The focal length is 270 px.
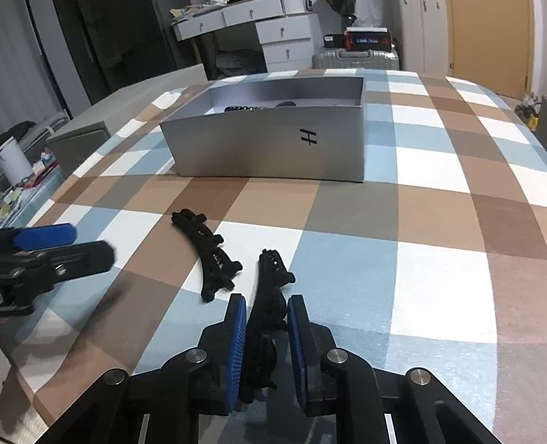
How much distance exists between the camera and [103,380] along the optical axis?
0.190 ft

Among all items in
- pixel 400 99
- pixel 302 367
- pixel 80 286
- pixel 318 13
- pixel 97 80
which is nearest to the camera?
pixel 302 367

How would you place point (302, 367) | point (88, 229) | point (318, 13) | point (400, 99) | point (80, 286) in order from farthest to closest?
point (318, 13) → point (400, 99) → point (88, 229) → point (80, 286) → point (302, 367)

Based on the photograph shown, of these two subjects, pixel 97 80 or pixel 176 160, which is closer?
pixel 176 160

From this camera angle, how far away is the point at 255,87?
27.5 cm

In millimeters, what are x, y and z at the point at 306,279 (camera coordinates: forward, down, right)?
(155, 33, 19)

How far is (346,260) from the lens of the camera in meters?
0.159

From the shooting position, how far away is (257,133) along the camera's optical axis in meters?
0.209

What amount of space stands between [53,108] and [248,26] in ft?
7.888

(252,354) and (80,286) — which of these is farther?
(80,286)

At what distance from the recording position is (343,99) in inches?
9.98

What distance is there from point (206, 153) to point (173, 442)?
9.07 inches

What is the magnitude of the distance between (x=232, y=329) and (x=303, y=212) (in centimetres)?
12.2

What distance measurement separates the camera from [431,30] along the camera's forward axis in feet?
3.450

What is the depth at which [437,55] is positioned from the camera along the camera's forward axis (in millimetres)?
1146

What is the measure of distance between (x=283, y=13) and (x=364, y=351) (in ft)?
5.841

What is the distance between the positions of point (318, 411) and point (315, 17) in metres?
2.011

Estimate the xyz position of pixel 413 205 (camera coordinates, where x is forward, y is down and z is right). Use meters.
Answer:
(0.182, -0.013, 0.102)

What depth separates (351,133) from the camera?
184 millimetres

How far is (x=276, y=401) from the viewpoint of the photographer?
10.6 cm

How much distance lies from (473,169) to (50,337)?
38.9 centimetres

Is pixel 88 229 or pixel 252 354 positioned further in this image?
pixel 88 229

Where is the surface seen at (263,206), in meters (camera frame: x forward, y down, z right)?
(0.211, -0.012, -0.008)
